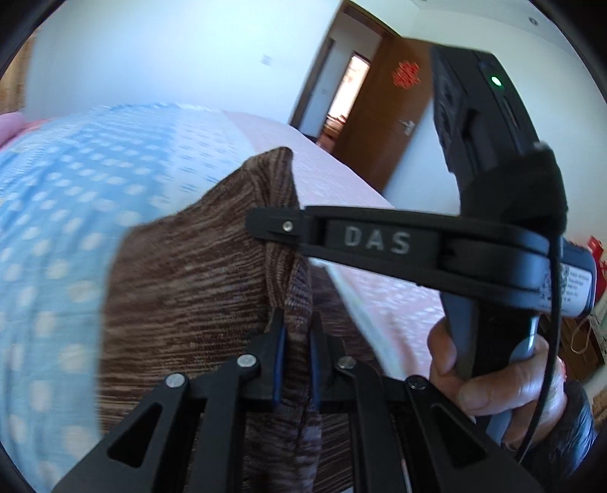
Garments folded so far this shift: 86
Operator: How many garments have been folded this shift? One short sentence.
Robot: 86 garments have been folded so far this shift.
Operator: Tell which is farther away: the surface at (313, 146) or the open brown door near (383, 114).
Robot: The open brown door near (383, 114) is more distant.
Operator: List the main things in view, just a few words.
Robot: Bed, striped cloth, gripper, hand, door, wall
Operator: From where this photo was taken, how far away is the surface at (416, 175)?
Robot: Somewhere near 6.2 ft.
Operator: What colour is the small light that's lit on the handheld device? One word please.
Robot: Green
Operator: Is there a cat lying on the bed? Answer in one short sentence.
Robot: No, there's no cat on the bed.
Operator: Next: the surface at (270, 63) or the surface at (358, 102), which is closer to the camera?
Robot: The nearer one is the surface at (270, 63).
